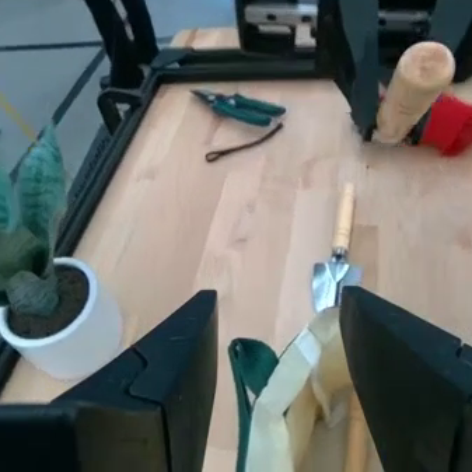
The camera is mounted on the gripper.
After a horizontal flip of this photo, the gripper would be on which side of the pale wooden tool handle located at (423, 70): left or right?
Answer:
Right
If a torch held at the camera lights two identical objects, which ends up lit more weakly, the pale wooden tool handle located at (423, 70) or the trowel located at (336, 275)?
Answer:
The trowel
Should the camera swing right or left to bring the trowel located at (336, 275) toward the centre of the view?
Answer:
Right
